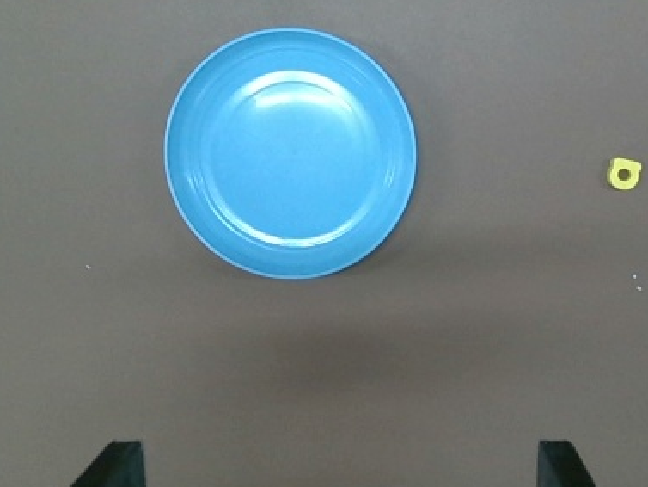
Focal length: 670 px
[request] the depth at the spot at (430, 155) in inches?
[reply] 21.2 inches
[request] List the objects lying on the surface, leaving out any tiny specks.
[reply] blue plate, small yellow piece with a hole
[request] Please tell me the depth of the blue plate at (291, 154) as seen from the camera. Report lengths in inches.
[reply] 21.2 inches
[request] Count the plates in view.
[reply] one plate
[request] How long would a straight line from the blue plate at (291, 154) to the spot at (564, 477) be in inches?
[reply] 17.0 inches
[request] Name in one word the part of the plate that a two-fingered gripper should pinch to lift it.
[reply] rim
